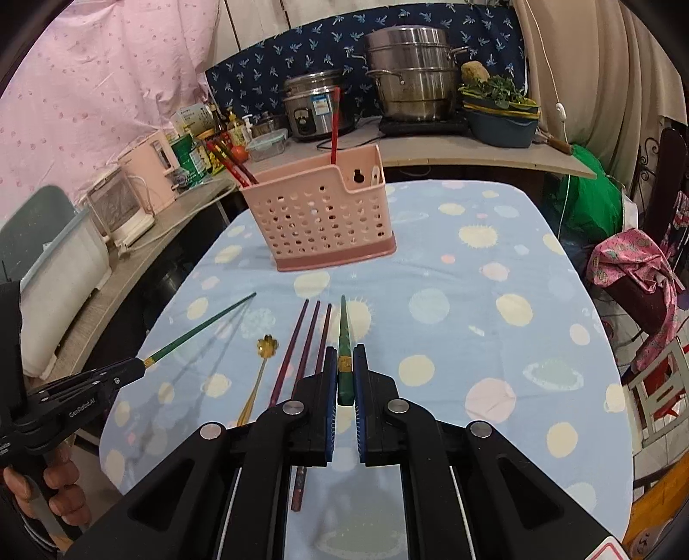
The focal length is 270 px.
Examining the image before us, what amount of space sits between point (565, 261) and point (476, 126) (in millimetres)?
508

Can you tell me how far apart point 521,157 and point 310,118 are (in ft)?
2.226

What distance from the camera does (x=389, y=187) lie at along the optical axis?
0.540m

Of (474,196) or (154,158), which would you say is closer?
(474,196)

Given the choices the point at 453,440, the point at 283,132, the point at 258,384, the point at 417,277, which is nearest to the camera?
the point at 453,440

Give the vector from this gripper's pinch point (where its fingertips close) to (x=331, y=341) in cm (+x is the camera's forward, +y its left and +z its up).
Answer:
(16.5, 1.7, -2.1)

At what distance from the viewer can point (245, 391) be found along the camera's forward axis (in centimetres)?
27.0

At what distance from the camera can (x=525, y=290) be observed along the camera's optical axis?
0.902 feet

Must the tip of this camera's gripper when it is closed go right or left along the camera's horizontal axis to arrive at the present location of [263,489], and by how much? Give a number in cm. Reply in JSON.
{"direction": "left", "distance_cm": 1.8}

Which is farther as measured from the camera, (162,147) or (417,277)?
(162,147)

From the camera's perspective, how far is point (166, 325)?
1.258 feet

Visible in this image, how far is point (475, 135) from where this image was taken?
62.5cm

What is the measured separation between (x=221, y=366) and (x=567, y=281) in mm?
468

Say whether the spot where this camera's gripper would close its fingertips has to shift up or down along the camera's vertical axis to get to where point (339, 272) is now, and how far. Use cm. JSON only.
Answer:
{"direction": "up", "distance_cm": 5.9}

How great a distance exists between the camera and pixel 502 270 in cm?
30.5

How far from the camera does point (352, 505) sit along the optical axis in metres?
0.167

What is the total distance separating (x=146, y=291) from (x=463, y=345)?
78.8cm

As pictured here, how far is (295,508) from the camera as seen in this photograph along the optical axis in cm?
16.9

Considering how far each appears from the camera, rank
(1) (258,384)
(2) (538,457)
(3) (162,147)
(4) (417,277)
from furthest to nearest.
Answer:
(3) (162,147) > (4) (417,277) > (1) (258,384) > (2) (538,457)

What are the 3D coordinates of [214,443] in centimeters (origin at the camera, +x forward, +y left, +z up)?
(5.5, 3.4, -4.0)

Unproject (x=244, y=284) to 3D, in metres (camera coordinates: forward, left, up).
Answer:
(0.409, 0.163, 0.009)

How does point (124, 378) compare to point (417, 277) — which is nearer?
point (124, 378)

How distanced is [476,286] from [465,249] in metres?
0.073

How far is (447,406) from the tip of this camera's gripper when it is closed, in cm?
14.0

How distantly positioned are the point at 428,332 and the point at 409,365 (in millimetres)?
43

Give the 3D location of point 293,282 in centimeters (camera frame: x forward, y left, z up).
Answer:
(38.0, 7.6, 1.0)

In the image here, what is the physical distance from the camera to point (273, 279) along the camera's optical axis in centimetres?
39.9
